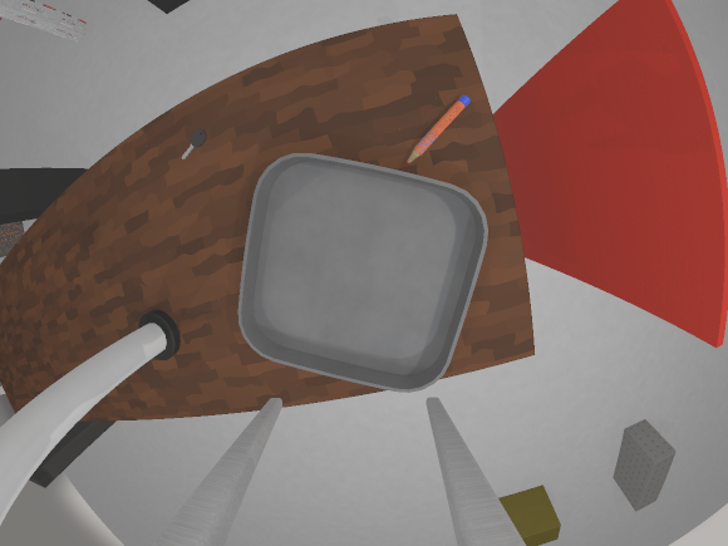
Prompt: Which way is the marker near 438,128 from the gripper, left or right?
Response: Right

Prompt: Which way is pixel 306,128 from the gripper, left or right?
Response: Left

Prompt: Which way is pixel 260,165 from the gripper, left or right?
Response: Left

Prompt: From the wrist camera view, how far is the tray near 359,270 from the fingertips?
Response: About 0.282 meters

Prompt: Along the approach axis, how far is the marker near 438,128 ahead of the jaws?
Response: About 0.263 meters

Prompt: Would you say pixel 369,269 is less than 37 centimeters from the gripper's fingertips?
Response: Yep

